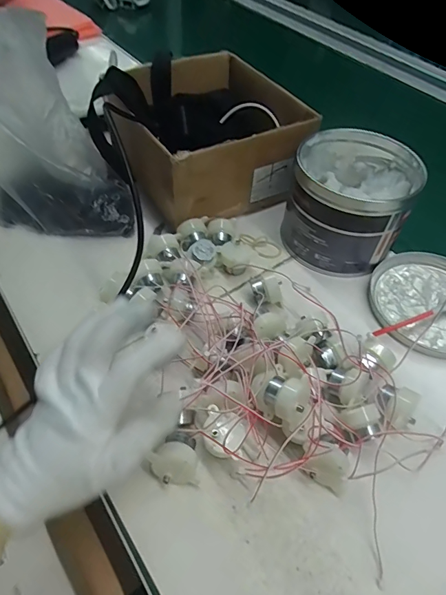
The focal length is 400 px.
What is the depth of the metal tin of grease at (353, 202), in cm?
44.7
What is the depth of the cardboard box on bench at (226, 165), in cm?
51.9
